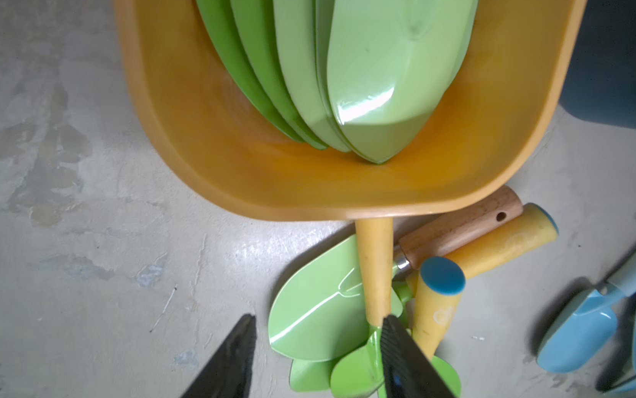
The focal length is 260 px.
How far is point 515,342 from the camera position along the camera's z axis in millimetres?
254

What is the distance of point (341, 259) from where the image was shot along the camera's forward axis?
7.13 inches

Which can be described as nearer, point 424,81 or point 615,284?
point 424,81

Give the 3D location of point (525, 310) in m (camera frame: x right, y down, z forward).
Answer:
(0.195, 0.097, 0.241)

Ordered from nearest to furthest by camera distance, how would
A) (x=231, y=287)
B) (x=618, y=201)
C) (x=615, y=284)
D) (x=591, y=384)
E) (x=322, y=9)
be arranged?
1. (x=322, y=9)
2. (x=231, y=287)
3. (x=618, y=201)
4. (x=615, y=284)
5. (x=591, y=384)

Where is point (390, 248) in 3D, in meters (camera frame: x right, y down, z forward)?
(0.045, 0.028, 0.161)

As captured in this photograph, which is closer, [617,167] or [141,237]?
[141,237]

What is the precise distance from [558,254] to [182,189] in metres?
0.306

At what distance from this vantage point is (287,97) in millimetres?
122

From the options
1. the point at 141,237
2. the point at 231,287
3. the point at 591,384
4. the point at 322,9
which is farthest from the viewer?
the point at 591,384

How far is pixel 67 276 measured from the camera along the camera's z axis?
165 millimetres

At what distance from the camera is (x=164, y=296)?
17.9 centimetres

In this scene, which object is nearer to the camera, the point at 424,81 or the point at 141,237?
the point at 424,81

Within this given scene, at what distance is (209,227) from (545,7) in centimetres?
19.7

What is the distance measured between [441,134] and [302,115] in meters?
0.082

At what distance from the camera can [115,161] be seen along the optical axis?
14.7 centimetres

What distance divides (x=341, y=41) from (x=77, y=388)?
27.1cm

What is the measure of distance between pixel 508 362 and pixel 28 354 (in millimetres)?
393

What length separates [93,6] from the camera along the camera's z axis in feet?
0.403

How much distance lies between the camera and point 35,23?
122 millimetres

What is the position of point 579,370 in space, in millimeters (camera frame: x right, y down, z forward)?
(295, 179, 289)

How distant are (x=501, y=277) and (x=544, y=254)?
4.4cm

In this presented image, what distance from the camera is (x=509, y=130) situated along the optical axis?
113 millimetres
